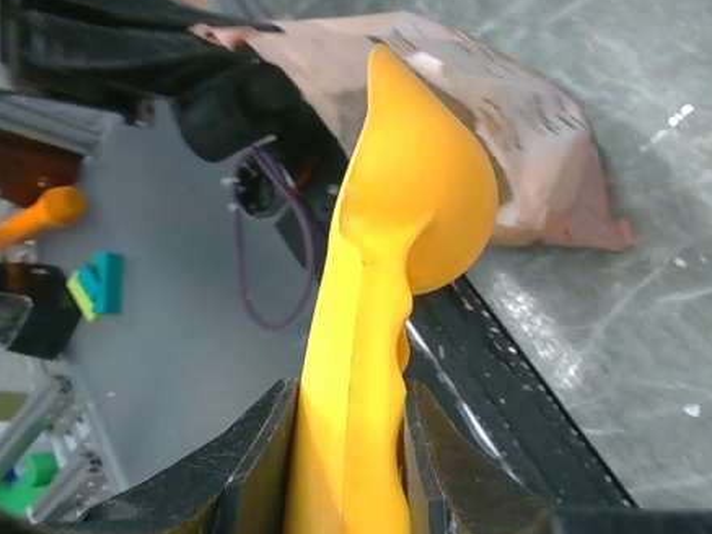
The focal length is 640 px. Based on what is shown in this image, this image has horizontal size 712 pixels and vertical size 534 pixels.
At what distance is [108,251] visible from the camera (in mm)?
833

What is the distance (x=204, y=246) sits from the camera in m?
0.734

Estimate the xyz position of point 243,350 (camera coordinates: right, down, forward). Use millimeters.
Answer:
(-119, 90, 680)

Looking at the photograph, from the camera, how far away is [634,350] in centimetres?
46.7

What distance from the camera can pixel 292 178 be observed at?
0.667 metres

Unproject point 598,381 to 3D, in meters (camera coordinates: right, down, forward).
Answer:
(0.185, 0.088, 0.477)

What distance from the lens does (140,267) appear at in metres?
0.792

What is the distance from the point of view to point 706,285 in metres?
0.447

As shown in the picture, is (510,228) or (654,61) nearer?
(510,228)

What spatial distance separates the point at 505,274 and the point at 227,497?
18.75 inches

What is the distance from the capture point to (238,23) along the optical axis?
347mm

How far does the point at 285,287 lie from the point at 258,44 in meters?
0.344

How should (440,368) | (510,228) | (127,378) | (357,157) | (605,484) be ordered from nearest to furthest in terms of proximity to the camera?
1. (357,157)
2. (510,228)
3. (605,484)
4. (440,368)
5. (127,378)

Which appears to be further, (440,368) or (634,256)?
(440,368)

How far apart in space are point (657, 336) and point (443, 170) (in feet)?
1.154

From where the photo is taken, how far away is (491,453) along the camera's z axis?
0.510 meters

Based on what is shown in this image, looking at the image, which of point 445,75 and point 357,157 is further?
point 445,75

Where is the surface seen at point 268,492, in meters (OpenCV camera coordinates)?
(-0.014, 0.037, 0.103)

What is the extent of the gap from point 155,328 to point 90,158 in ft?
0.904

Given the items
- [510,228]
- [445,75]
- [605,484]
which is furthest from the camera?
[605,484]

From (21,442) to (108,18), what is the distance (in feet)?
2.416

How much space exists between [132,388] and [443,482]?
0.757 m

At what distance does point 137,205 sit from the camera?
81.1cm
